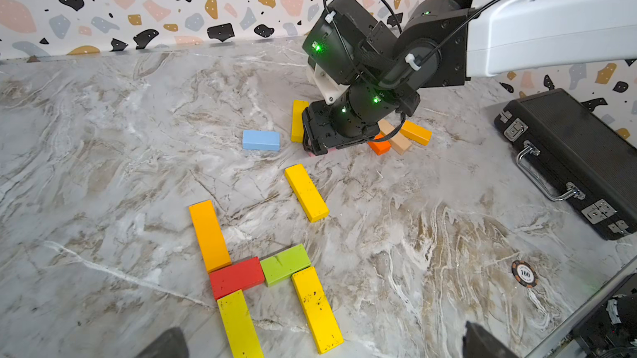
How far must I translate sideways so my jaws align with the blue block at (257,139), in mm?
Left: 106 mm

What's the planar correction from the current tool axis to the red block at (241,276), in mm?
Left: 99 mm / down: 159 mm

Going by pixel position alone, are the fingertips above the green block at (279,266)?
No

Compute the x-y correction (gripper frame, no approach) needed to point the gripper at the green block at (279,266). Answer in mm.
Left: 55 mm / down: 160 mm

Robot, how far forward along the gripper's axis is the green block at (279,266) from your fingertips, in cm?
20.8 cm

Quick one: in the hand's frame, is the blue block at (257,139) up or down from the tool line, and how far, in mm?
Down: 59 mm

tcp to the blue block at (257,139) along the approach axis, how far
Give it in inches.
14.6 in

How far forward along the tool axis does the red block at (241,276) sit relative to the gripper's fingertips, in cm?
19.0 cm

